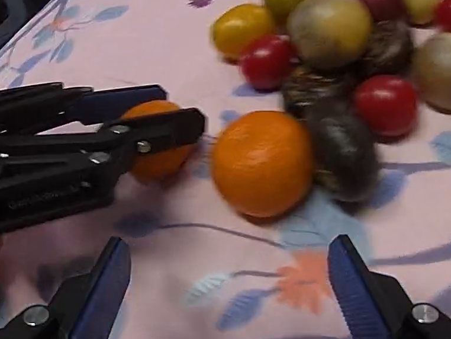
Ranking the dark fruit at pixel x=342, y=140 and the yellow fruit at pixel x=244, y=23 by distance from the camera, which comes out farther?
yellow fruit
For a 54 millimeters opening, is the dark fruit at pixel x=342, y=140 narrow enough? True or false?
true
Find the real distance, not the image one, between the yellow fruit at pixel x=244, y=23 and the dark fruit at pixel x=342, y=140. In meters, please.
0.117
